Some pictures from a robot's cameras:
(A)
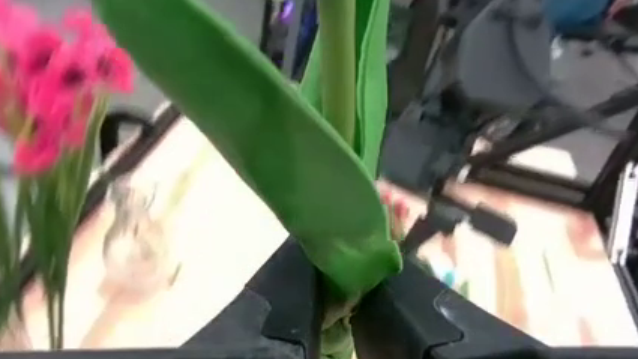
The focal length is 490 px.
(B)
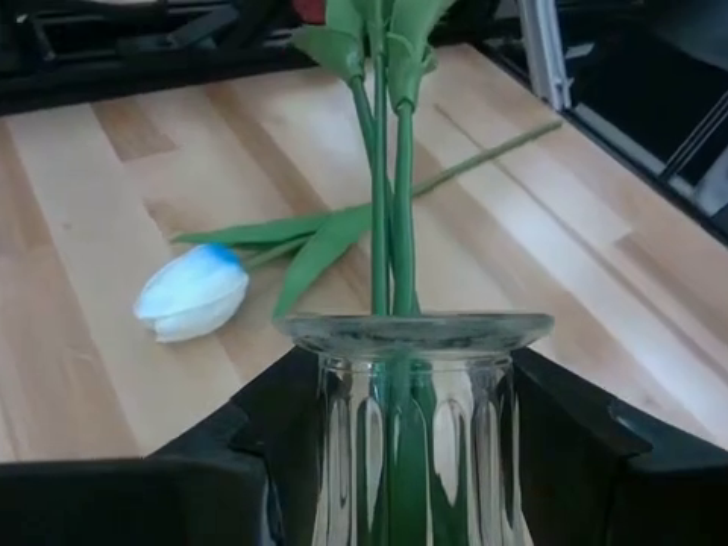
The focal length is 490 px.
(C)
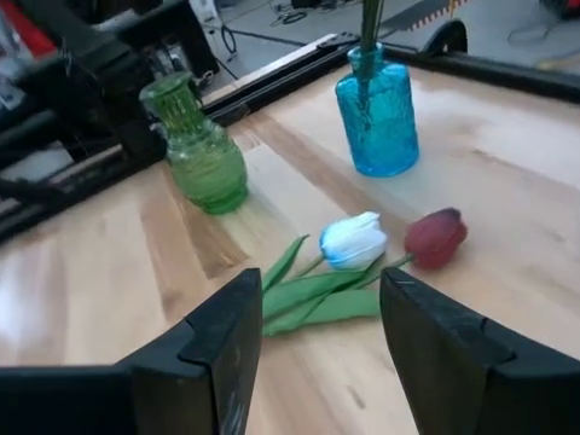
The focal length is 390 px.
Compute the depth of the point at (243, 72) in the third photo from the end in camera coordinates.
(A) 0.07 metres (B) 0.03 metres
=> A
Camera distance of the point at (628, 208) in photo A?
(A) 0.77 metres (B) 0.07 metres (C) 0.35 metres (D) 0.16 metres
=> A
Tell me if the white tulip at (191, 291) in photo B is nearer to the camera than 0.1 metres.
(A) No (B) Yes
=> A
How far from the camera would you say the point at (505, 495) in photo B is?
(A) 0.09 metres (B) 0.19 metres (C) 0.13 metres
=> A
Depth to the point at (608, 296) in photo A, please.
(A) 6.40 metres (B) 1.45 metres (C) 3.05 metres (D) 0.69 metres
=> D
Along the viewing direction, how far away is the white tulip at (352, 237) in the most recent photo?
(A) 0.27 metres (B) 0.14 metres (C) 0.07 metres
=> A
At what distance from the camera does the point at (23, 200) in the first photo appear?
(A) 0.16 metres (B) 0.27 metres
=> B
